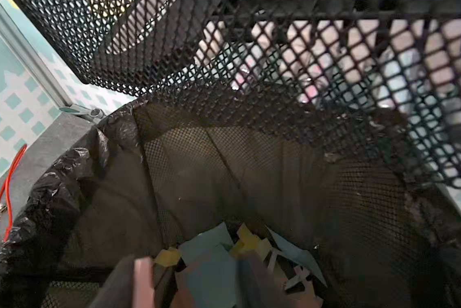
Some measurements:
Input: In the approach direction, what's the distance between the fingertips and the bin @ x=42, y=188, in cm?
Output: Approx. 10 centimeters.
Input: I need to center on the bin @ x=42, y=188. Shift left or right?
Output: Left.
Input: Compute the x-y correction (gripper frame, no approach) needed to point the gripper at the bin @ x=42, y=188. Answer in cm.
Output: 12 centimeters to the left, 5 centimeters down.
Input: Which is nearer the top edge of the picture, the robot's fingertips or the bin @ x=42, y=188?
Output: The bin @ x=42, y=188.
